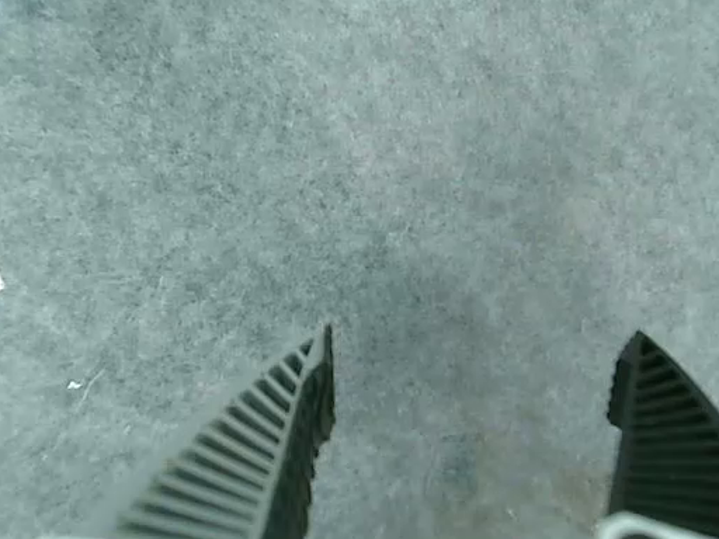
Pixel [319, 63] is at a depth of 7 inches.
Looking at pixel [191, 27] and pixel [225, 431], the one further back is pixel [191, 27].
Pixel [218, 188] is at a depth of 7 inches.
